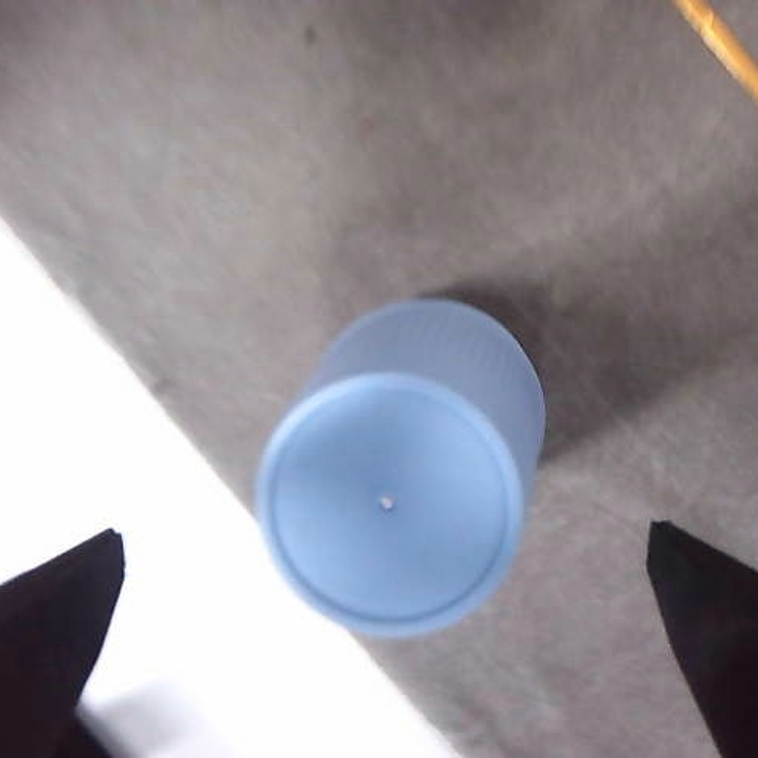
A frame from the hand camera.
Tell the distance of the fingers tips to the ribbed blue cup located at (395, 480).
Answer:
approx 1.1 in
